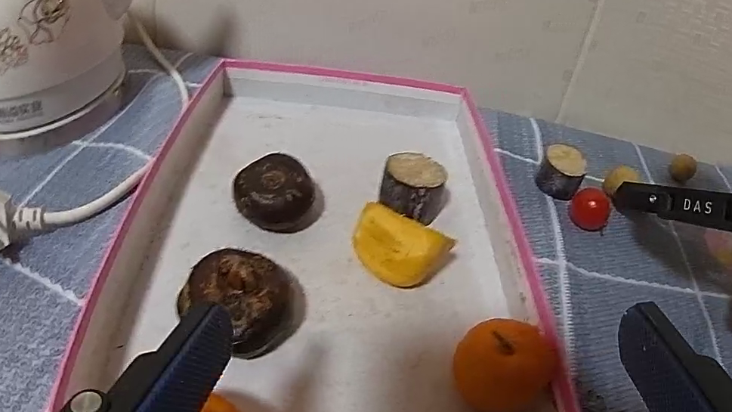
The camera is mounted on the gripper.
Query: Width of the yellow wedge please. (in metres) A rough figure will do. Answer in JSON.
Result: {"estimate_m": 0.04}
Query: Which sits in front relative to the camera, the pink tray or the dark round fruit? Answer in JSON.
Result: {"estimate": "dark round fruit"}
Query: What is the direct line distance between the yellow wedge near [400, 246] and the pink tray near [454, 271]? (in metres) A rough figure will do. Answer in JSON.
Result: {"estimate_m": 0.04}
